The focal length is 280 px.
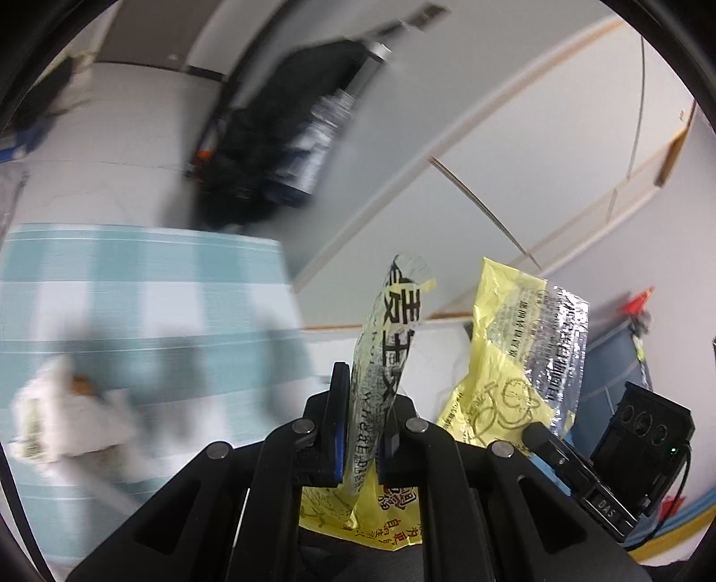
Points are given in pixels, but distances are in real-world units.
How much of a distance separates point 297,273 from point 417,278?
443 millimetres

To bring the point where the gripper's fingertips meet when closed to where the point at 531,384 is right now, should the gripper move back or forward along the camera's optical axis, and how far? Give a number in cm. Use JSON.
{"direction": "forward", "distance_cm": 4.1}

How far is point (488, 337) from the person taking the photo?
7.52 inches

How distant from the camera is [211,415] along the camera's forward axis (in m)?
0.247

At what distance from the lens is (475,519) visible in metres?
0.042

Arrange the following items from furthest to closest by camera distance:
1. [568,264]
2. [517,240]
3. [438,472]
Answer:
[568,264] > [517,240] > [438,472]

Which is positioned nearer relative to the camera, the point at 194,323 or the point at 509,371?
the point at 509,371

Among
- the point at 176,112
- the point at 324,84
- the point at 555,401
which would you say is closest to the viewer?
the point at 555,401

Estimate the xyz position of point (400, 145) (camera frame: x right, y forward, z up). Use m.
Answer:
(0.061, 0.337, 0.223)

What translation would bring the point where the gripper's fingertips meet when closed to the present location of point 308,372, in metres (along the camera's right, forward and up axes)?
(-0.064, 0.223, -0.054)

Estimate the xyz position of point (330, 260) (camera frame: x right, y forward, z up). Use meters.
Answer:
(-0.046, 0.490, 0.080)

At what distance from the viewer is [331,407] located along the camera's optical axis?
3.45 inches

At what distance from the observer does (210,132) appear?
0.752 m

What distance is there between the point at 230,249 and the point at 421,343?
3.795 ft

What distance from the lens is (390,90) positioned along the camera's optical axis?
1.117 feet

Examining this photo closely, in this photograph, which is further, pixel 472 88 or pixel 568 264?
pixel 568 264

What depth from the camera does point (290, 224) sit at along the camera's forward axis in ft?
1.687

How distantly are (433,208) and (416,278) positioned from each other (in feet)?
1.370

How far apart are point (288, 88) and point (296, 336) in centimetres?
38.2

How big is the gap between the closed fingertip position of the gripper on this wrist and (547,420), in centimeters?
15.7

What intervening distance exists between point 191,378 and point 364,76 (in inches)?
20.38

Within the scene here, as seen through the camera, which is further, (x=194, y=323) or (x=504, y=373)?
(x=194, y=323)

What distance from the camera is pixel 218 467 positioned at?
58 millimetres

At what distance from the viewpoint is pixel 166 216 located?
2.483 feet

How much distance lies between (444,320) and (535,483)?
1.453 meters

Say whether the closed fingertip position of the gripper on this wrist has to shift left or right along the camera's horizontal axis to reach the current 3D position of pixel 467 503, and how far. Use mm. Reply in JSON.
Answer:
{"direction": "right", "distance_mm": 25}

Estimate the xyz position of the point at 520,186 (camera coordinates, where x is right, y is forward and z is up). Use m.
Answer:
(0.336, 0.456, 0.244)
